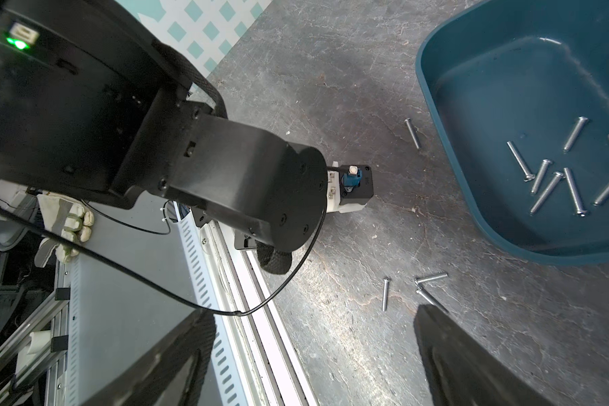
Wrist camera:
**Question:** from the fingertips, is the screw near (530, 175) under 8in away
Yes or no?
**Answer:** No

